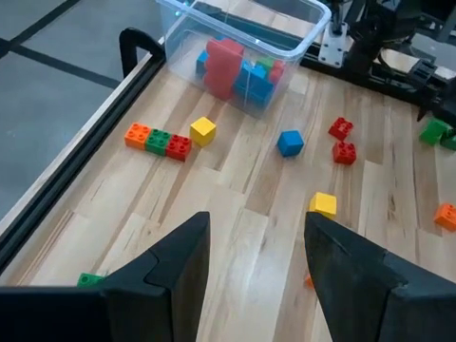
If the red block seen at (339, 131) were nudged slightly to the right in the image, would the gap between it and the yellow cube seen at (202, 127) in the photo shrink? Answer: no
Is pulling the yellow cube seen at (202, 127) to the left in the photo a way to move it away from the red block seen at (339, 131)? Answer: yes
